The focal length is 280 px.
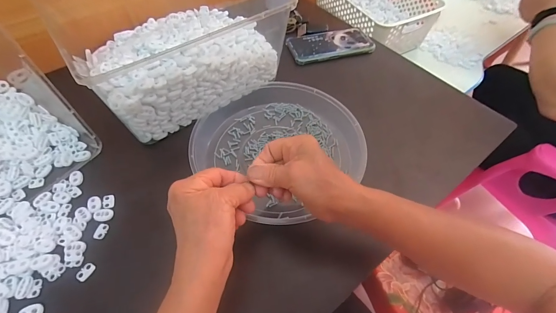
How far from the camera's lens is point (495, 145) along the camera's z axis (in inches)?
16.72

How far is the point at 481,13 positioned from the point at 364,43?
0.61m

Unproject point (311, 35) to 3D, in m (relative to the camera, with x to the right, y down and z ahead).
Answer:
(0.070, -0.251, 0.573)

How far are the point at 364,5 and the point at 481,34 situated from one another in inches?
13.72

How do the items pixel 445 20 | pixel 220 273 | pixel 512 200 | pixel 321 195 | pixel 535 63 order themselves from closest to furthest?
1. pixel 220 273
2. pixel 321 195
3. pixel 535 63
4. pixel 512 200
5. pixel 445 20

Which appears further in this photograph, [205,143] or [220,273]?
[205,143]

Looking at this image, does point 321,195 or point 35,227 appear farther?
point 35,227

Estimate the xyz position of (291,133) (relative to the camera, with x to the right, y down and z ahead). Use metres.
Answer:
(0.021, -0.036, 0.429)

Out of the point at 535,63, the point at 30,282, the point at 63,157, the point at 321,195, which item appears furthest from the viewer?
the point at 535,63

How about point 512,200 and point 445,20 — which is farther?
point 445,20

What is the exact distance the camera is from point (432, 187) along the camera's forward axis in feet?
1.22

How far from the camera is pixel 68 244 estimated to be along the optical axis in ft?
1.05

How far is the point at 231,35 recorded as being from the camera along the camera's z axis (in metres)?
0.42

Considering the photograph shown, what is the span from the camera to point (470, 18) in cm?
85.4

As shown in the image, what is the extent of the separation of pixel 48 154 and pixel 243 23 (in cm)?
32.3

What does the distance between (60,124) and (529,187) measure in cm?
100.3

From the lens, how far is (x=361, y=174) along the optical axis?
35.5 centimetres

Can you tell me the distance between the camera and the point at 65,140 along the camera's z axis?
0.40 meters

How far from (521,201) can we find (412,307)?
0.45m

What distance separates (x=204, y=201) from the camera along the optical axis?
0.23 m

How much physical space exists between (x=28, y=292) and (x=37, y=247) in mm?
46

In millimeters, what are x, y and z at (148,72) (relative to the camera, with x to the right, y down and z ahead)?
(-166, -106, 352)

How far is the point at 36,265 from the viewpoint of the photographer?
303 mm
